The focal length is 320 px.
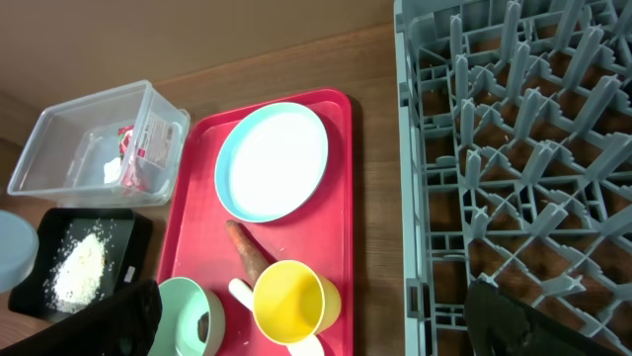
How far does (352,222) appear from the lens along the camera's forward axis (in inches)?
14.82

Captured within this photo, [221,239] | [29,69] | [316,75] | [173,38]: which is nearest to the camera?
[221,239]

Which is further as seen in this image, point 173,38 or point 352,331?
point 173,38

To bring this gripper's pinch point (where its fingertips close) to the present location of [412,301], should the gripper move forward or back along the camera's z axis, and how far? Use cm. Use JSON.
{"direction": "forward", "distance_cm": 15.8}

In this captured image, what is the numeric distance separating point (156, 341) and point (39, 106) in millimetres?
787

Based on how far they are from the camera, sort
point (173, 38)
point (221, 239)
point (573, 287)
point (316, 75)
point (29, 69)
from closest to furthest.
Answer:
point (573, 287) → point (221, 239) → point (316, 75) → point (173, 38) → point (29, 69)

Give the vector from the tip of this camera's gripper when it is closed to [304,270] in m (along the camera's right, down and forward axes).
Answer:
(-0.008, 0.062, 0.237)

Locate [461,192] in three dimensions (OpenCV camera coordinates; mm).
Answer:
(158, 16, 339)

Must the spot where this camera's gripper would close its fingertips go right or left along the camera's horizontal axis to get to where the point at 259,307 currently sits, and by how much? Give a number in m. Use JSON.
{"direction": "left", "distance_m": 0.054}

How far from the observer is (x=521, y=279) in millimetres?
301

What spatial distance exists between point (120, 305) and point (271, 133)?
42.8 cm

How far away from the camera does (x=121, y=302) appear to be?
0.249ft

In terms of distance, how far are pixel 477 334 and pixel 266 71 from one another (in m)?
0.537

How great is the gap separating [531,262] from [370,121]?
24.4 centimetres

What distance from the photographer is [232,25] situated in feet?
1.711

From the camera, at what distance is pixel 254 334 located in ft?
1.281

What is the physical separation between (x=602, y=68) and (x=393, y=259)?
0.986ft

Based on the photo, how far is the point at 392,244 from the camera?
0.365 meters

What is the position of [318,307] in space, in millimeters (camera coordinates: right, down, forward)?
(7, 149, 368)

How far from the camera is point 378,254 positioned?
1.205 ft

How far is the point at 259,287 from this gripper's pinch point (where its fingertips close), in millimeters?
247

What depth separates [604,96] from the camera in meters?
0.268

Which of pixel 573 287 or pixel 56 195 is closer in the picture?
pixel 573 287

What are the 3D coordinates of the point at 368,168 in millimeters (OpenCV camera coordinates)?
(72, -11, 412)

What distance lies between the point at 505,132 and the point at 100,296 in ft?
2.081

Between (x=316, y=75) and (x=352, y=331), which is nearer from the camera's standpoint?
(x=352, y=331)

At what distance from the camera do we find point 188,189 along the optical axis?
52.7 cm
